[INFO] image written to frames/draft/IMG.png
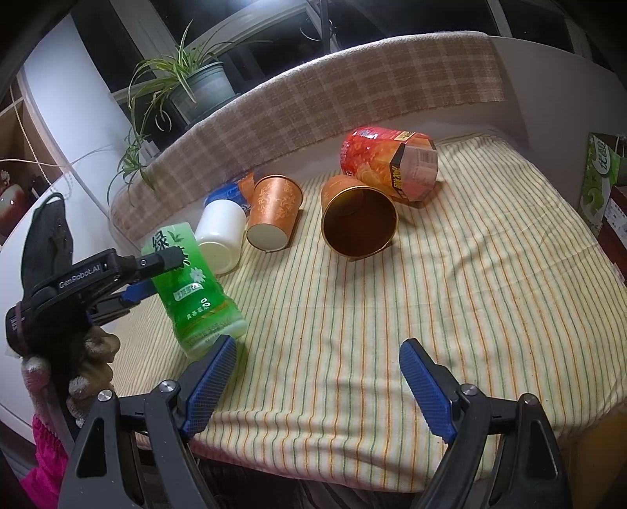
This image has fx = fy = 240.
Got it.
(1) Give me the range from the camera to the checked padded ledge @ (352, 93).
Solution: ~29.2 cm
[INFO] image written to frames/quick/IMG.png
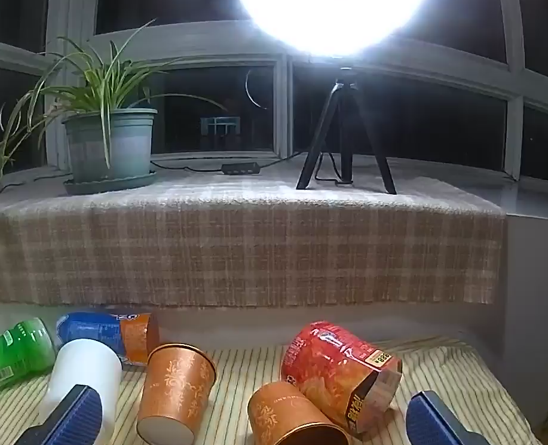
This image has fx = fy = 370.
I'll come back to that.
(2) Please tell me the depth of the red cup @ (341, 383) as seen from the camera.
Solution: ~29.6 cm
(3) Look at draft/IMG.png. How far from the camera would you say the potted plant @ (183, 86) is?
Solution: ~29.8 cm
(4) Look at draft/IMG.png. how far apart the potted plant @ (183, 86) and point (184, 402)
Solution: ~49.8 cm
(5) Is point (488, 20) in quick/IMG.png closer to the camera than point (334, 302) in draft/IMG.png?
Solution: no
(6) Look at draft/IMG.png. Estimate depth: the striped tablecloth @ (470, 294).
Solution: ~16.2 cm
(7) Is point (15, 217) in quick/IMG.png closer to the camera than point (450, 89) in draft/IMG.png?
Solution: no
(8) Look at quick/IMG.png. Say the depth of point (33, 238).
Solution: ~40.3 cm
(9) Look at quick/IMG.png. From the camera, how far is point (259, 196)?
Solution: ~43.3 cm
